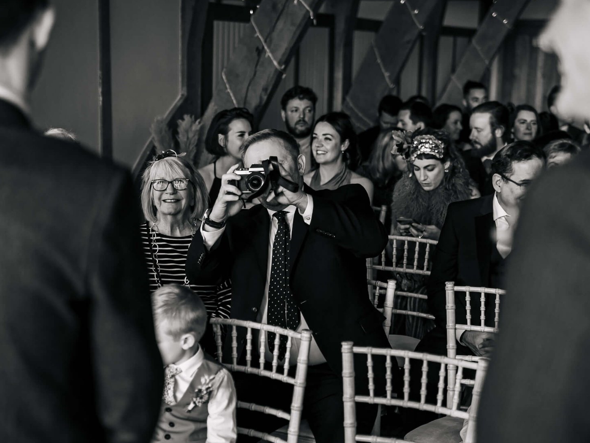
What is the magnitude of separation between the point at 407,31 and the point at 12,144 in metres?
6.65

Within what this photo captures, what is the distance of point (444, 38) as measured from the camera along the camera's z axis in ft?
41.0

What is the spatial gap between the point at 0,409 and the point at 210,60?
5.93 meters

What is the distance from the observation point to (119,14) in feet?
17.8

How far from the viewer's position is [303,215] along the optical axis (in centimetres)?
262

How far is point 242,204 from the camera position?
2.58m

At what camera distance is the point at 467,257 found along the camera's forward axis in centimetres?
319

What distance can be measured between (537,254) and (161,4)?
210 inches

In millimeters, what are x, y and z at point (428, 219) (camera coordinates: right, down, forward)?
(646, -9, 3998)

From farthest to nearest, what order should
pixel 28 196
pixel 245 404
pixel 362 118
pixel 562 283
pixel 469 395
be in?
pixel 362 118, pixel 469 395, pixel 245 404, pixel 28 196, pixel 562 283

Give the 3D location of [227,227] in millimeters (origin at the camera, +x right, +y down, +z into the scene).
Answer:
(-220, 21, 2711)

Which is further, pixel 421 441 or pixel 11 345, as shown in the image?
pixel 421 441

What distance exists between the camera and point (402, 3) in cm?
737

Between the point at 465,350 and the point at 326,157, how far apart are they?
1383 millimetres

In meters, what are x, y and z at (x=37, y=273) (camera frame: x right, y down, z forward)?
(-0.31, 0.06, 1.01)

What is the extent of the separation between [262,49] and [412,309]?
215 centimetres

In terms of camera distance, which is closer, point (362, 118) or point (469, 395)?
point (469, 395)

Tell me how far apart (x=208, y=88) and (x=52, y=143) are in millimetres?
5816

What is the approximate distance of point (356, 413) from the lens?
2.77 metres

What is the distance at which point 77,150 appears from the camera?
1063 millimetres

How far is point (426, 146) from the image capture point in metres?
3.90

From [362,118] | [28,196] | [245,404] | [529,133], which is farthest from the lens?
[362,118]

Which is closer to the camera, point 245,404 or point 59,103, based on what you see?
point 245,404
